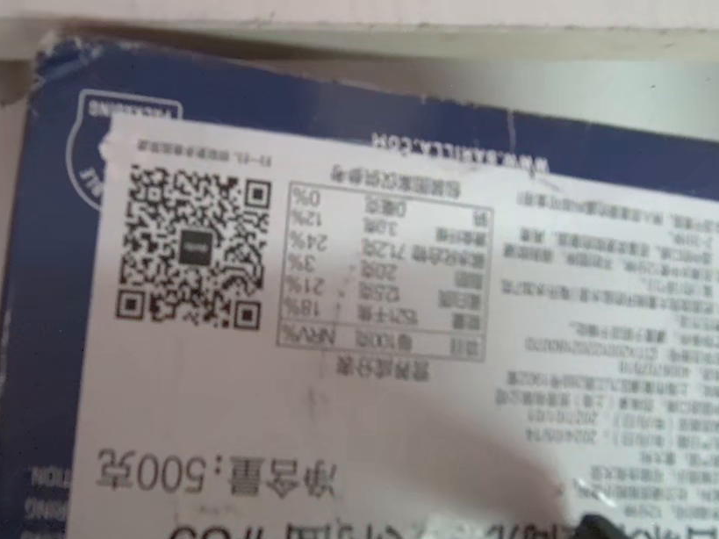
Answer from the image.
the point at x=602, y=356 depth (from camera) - 110 millimetres
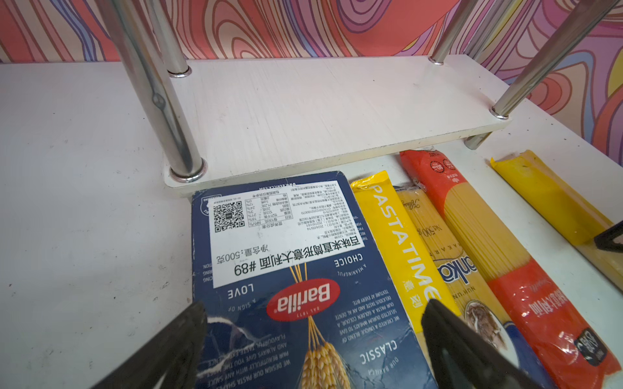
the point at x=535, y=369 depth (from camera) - 200 millimetres
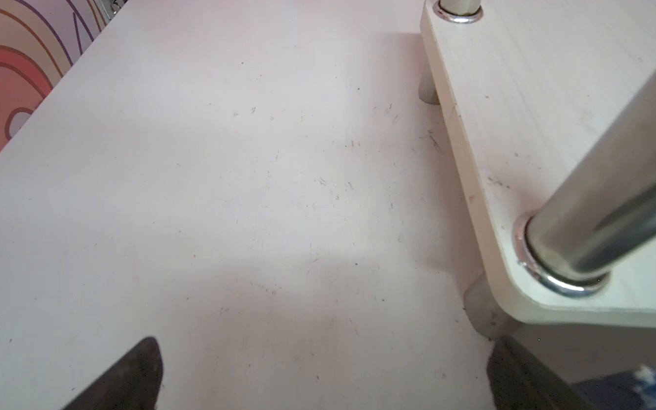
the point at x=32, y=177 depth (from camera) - 219 millimetres
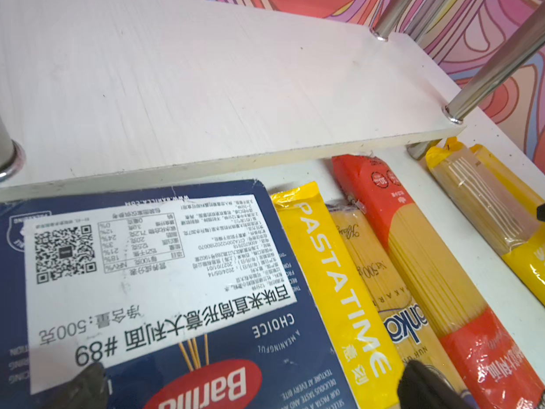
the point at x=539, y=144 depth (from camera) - 659 millimetres
